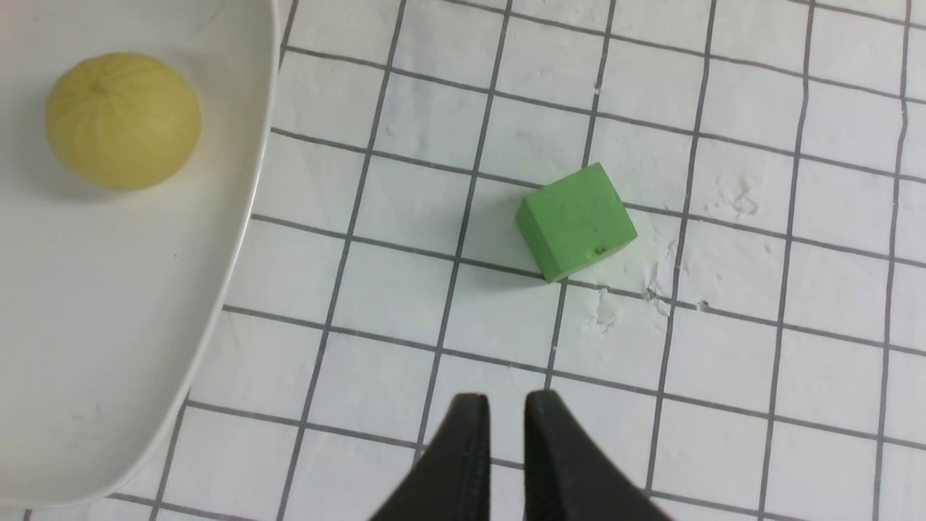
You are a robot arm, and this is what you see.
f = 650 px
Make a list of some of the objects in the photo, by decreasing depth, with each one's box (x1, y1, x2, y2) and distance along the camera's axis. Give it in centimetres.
white plate: [0, 0, 279, 507], 26.9 cm
green cube: [516, 164, 637, 282], 25.5 cm
yellow potato: [46, 53, 201, 190], 24.6 cm

